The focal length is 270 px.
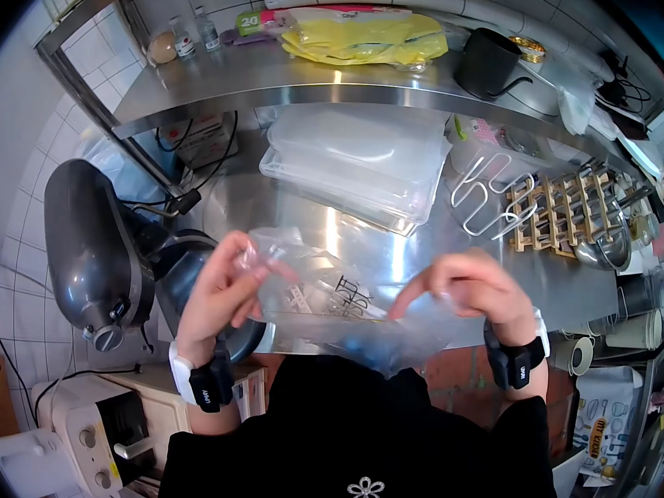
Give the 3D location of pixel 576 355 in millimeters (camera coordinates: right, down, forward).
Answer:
(1118, 476, 737)

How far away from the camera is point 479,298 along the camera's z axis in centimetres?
17.0

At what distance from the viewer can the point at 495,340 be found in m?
0.245

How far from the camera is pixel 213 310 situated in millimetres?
217

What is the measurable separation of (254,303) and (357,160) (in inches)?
14.09

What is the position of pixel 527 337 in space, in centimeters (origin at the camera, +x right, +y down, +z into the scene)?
(21.1, 9.4, 21.6)

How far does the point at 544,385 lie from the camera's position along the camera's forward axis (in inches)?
9.01

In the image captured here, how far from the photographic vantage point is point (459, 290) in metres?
0.177

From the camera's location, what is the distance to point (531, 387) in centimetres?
22.3

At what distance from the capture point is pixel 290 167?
51.7 centimetres

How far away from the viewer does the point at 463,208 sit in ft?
1.994

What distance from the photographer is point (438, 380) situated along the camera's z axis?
118.6 cm

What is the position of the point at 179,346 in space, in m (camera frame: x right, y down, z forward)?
(-0.161, 0.099, 0.229)
